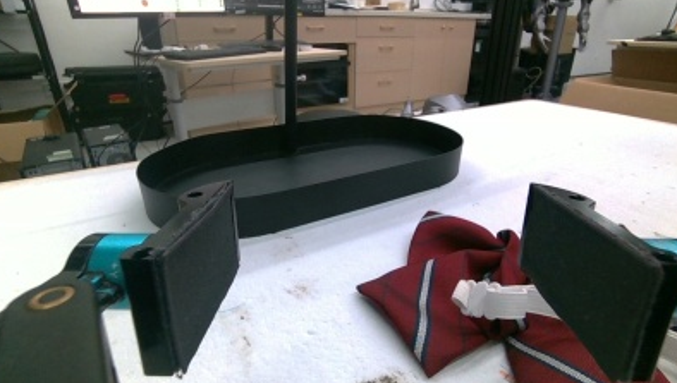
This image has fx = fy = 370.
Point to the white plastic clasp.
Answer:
494,299
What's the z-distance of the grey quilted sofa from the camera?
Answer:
Not in the image.
